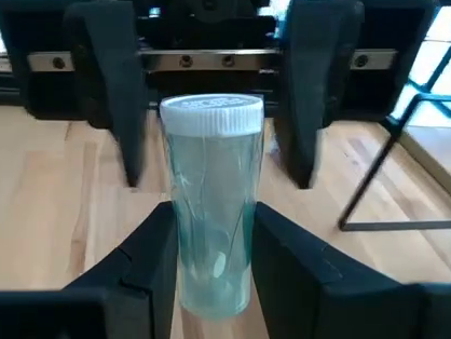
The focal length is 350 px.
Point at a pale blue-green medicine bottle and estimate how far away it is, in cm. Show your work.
Pixel: (209, 194)
Opposite edges: (174, 208), (254, 204)
Apparent span = √((254 − 174)² + (208 − 204)²) = 80 px
True span ≈ 2.3 cm
Distance = focal length × true span ÷ apparent span = 350 × 2.3 ÷ 80 = 10.1 cm
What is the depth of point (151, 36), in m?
0.162
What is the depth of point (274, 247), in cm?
7.8
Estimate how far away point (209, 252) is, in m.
0.098
